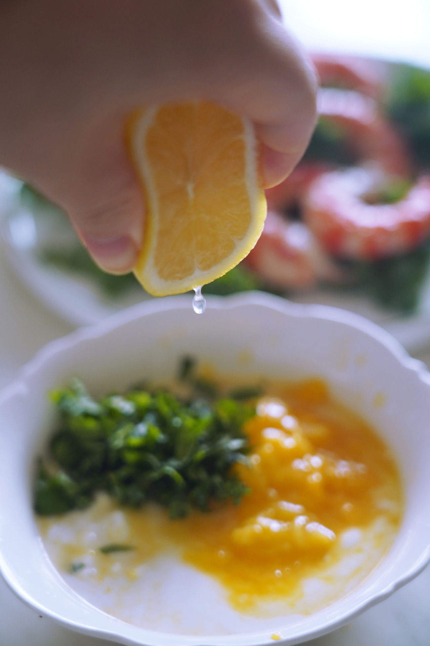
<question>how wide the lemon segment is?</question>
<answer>~0.036 m</answer>
